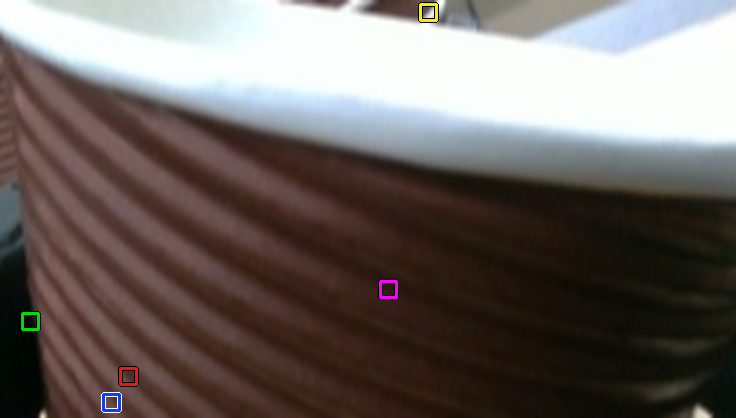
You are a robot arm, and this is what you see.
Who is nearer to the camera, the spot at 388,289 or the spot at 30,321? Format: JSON {"value": "spot at 388,289"}
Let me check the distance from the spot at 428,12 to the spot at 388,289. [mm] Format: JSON {"value_mm": 154}
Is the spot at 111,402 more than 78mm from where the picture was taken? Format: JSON {"value": false}
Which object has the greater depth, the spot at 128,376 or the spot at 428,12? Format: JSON {"value": "spot at 428,12"}
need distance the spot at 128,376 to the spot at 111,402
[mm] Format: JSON {"value_mm": 5}
